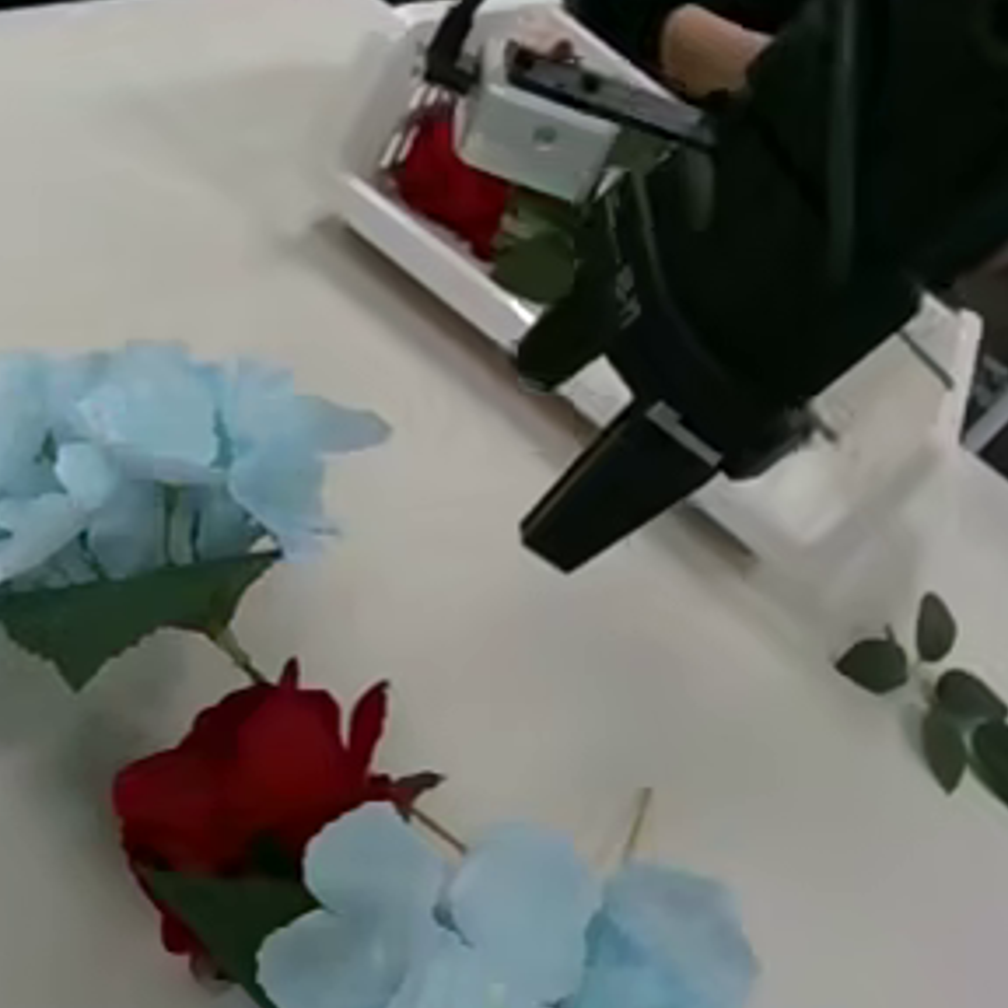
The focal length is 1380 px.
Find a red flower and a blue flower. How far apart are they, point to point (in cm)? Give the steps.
Red flower: at (260, 775), depth ≈ 36.5 cm
Blue flower: at (145, 456), depth ≈ 36.6 cm
Difference across the image ≈ 9.0 cm
Depth difference = 36.6 - 36.5 = 0.1 cm
Total distance = sqrt(difference across the image^2 + depth difference^2) = sqrt(9.0^2 + 0.1^2) = 9.0 cm
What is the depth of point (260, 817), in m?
0.360
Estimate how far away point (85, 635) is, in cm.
32.7
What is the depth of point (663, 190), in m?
0.392
